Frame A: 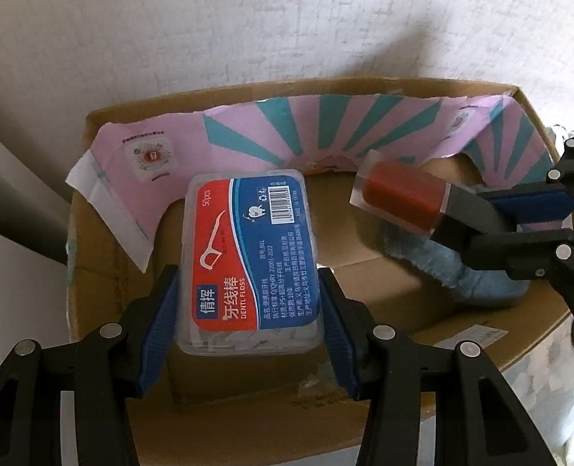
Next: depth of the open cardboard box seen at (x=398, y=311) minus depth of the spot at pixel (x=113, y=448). Roughly 177 mm farther from the camera.
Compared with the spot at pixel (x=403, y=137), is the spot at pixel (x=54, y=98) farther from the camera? nope
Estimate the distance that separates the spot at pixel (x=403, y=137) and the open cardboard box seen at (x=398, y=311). Estimated: 129 mm.
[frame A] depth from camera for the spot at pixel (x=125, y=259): Approximately 163 mm.
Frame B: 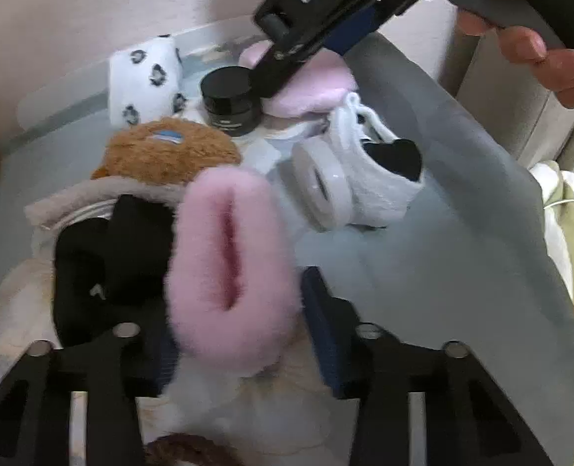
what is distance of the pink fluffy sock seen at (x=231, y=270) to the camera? Close to 96 mm.
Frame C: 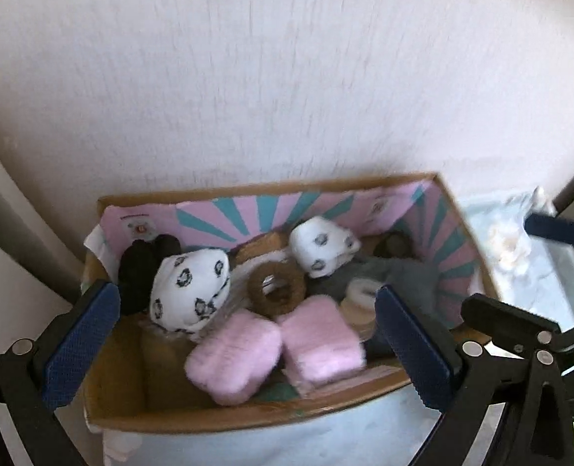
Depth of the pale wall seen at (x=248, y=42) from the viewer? 169 mm, roughly.
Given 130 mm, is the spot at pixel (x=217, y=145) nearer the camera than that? nope
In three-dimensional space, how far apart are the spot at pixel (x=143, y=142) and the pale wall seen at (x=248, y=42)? Straight line: 114 mm.
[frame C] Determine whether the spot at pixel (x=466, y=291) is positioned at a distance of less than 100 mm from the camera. nope
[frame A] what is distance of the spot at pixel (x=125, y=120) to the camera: The spot at pixel (x=125, y=120) sits about 153 mm away.
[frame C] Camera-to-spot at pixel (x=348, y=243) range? 256 mm from the camera.
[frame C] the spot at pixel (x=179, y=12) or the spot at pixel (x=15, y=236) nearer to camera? The spot at pixel (x=179, y=12) sits closer.
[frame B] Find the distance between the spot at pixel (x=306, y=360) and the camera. The camera is 118 mm from the spot at pixel (x=306, y=360).
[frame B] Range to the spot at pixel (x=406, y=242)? Maybe 138 mm.
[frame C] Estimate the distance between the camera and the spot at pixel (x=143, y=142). About 214 mm from the camera.
